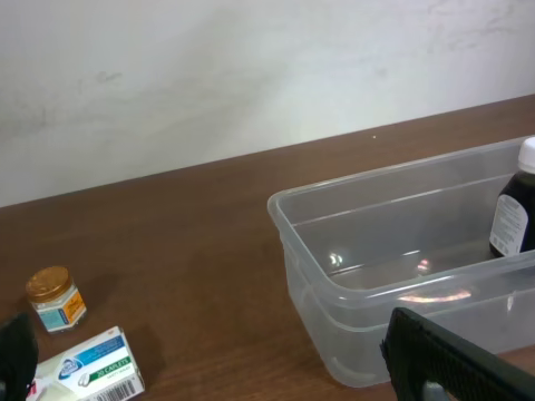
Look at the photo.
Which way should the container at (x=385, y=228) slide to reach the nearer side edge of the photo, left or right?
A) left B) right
B) right
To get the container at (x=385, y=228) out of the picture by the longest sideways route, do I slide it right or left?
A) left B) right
A) left
